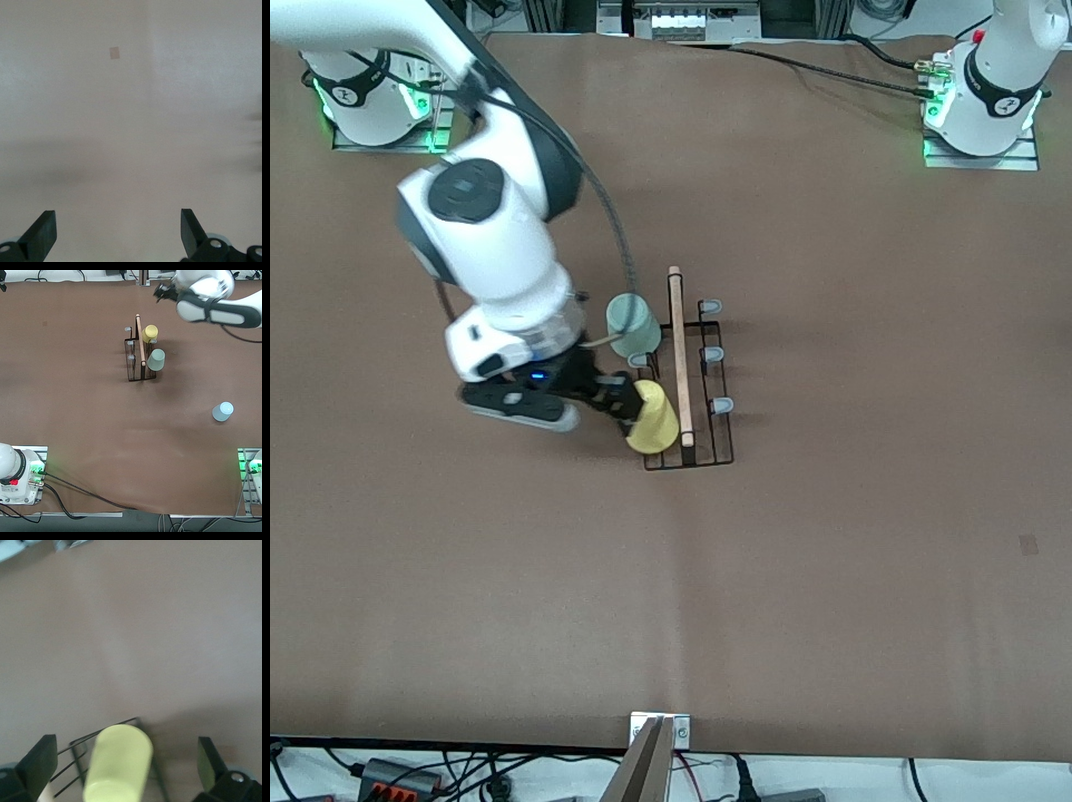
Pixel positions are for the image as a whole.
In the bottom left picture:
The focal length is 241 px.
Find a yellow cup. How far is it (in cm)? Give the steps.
Pixel: (119, 762)
Opposite edges: (90, 759), (148, 772)
Span in the image = √((148 - 90)² + (772 - 759)²) = 59 px
True span ≈ 6.9 cm
Distance = focal length × true span / span in the image = 241 × 6.9 / 59 = 28.2 cm
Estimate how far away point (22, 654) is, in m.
0.463
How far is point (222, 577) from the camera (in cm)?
37.8
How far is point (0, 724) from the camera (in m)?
0.462
